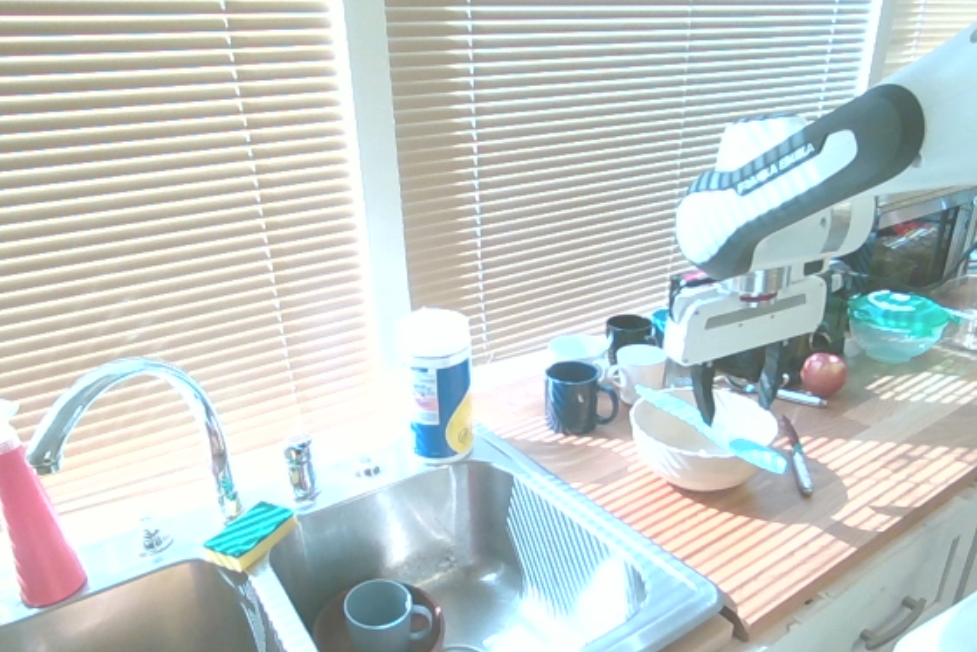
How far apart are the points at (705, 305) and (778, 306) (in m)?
0.104
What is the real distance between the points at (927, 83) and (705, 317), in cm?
34.6
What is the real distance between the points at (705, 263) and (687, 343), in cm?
15.3
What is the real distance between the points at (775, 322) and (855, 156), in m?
0.347
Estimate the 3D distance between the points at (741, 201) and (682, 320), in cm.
19.8
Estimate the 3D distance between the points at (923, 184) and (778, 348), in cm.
37.2
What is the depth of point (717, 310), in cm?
75.4
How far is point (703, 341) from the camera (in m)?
0.764
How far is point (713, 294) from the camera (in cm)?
75.4
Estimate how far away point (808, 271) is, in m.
0.755
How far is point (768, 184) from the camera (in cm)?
54.0
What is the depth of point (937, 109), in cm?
42.9
